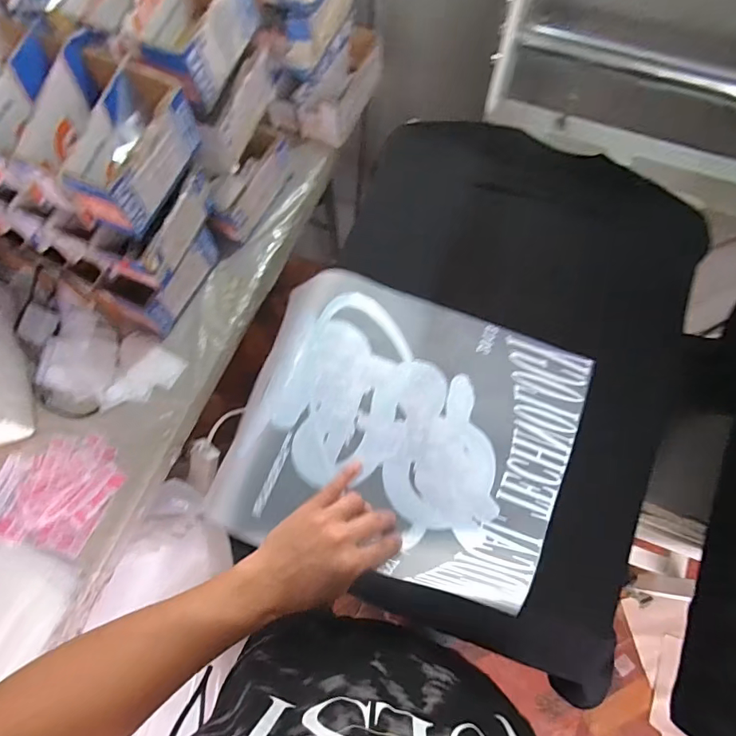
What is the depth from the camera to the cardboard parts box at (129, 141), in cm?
52.3
